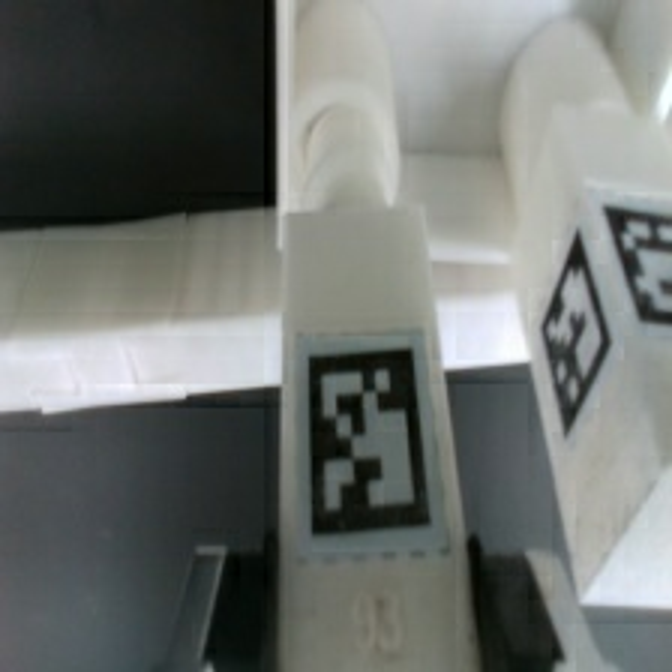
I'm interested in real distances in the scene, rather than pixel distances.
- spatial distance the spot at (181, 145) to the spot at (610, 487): 0.135 meters
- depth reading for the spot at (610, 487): 0.099 meters
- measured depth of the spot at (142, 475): 0.239 meters
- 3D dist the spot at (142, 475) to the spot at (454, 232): 0.171 meters
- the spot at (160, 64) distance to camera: 0.146 meters
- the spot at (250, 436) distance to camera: 0.228 meters
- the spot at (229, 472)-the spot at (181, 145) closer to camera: the spot at (181, 145)
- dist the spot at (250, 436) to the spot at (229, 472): 0.021 meters
